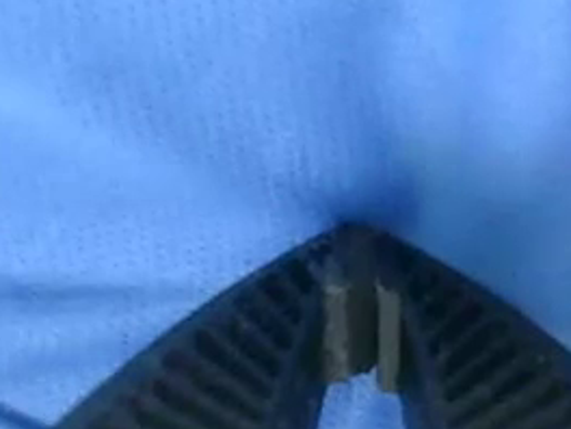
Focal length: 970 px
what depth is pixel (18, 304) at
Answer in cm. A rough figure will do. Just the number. 14
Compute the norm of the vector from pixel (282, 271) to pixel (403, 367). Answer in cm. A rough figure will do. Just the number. 2
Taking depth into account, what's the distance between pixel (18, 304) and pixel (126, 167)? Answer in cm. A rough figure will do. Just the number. 3
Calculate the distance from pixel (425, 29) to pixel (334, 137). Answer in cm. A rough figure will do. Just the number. 2
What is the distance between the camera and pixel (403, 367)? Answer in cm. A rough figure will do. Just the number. 11
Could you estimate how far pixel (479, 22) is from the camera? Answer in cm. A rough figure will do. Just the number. 10
